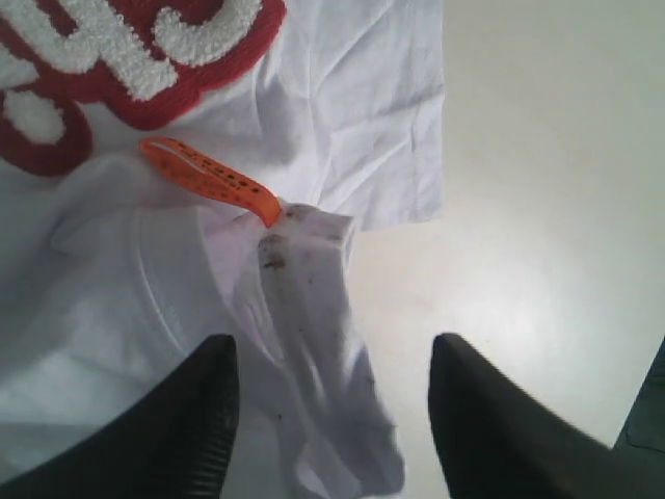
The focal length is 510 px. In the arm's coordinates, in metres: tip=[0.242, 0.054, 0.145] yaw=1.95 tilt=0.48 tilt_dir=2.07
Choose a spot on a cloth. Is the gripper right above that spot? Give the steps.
Cloth: pixel (126, 267)
Spot straight below the gripper: (272, 304)
Error right in the image ~ -0.038 m
Error up in the image ~ 0.011 m
Image right, in the arm's axes = (cos(yaw), sin(yaw)) = (cos(1.95), sin(1.95)) = (-0.370, 0.929)
Image up, in the arm's axes = (-sin(yaw), cos(yaw)) = (-0.929, -0.370)
Move = error right * image right + error up * image up = -0.038 * (-0.370, 0.929) + 0.011 * (-0.929, -0.370) = (0.004, -0.039) m
Goal = tip + move = (0.242, 0.054) + (0.004, -0.039) = (0.246, 0.015) m
Length of the move = sqrt(0.004**2 + (-0.039)**2) = 0.039 m
Lined up (within 0.02 m)? 0.039 >= 0.02, so no
